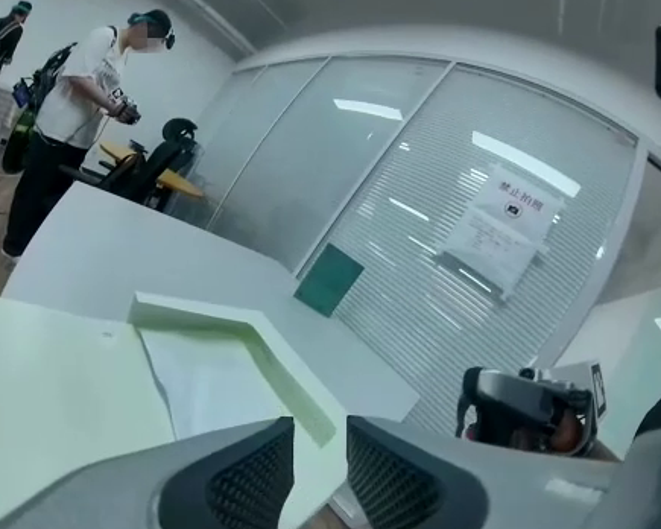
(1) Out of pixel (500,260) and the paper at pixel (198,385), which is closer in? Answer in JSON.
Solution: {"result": "paper at pixel (198,385)"}
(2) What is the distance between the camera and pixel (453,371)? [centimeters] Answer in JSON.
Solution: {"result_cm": 76.5}
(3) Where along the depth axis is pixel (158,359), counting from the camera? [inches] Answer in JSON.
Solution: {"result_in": 9.7}
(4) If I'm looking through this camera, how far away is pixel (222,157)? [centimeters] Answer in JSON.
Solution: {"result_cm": 228.0}
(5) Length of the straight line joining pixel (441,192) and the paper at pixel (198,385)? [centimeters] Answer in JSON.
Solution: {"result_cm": 113.8}
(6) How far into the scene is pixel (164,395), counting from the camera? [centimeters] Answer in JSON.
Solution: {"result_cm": 20.7}
